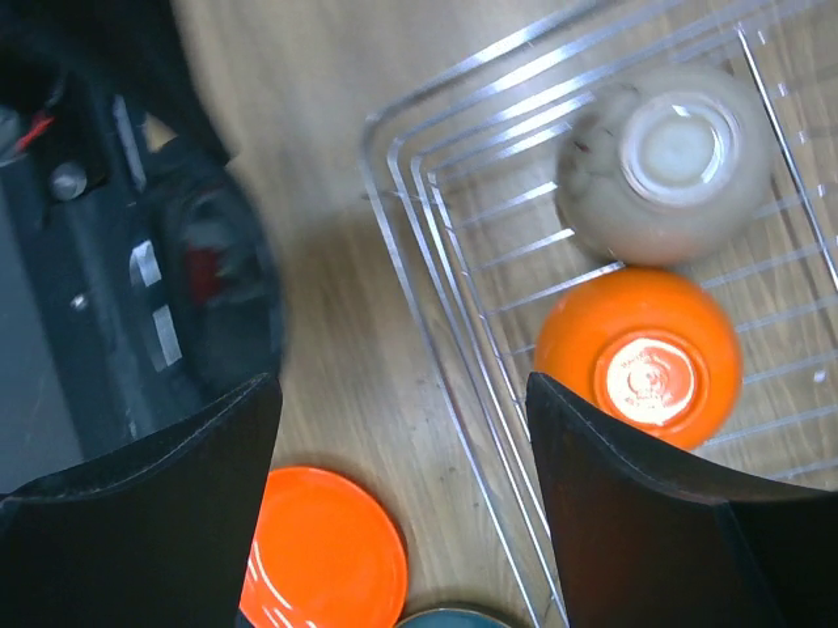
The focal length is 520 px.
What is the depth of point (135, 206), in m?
0.419
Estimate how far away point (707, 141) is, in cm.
23.8
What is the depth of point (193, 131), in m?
0.199
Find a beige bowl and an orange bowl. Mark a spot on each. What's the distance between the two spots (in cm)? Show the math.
Beige bowl: at (664, 162), depth ≈ 24.4 cm
Orange bowl: at (642, 343), depth ≈ 25.9 cm
Difference across the image ≈ 8.7 cm
Depth difference = 25.9 - 24.4 = 1.5 cm
Distance = √(difference across the image² + depth difference²) = √(8.7² + 1.5²) = 8.8 cm
